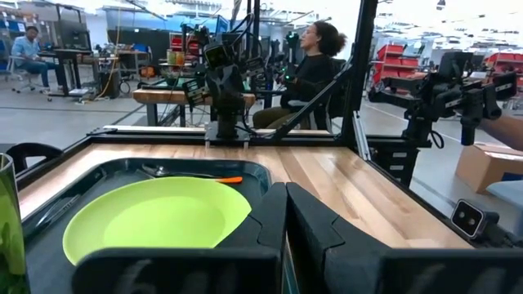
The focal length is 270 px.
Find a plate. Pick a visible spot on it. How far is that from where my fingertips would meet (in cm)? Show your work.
Where the fingertips would meet: at (288, 195), depth ~ 11.0 cm
Plate: at (173, 211), depth ~ 43.0 cm
Forward = object depth - fingertip depth = 43.0 - 11.0 = 32.0 cm
Right of the fingertips ~ -15.6 cm
Down from the fingertips ~ 8.4 cm
Distance = sqrt(forward**2 + right**2 + down**2) = sqrt(32.0**2 + (-15.6)**2 + 8.4**2) = 36.6 cm
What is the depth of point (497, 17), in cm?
397.8
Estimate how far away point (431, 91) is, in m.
0.776
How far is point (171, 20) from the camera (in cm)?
449.6
